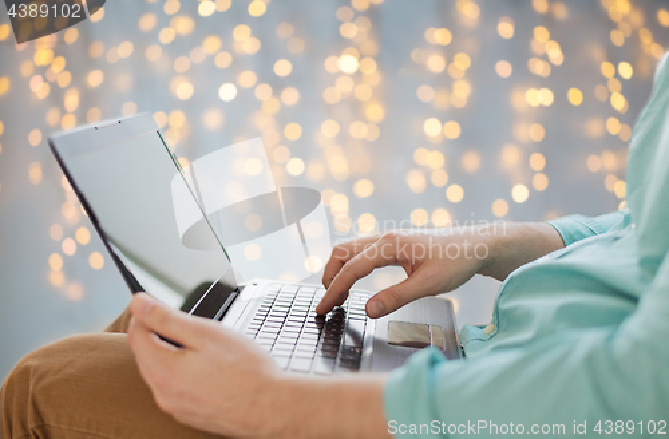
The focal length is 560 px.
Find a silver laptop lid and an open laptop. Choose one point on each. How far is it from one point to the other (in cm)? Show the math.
Silver laptop lid: pixel (146, 213), depth ≈ 48.7 cm
Open laptop: pixel (205, 271), depth ≈ 52.9 cm
Gap in the image plane ≈ 6.8 cm
Depth gap = 52.9 - 48.7 = 4.2 cm
Straight-line distance = sqrt(gap in the image plane^2 + depth gap^2) = sqrt(6.8^2 + 4.2^2) = 8.0 cm
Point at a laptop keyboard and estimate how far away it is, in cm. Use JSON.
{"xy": [309, 329], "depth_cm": 49.5}
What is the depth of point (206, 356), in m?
0.358
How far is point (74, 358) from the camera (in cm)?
44.0
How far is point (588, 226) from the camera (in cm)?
57.9
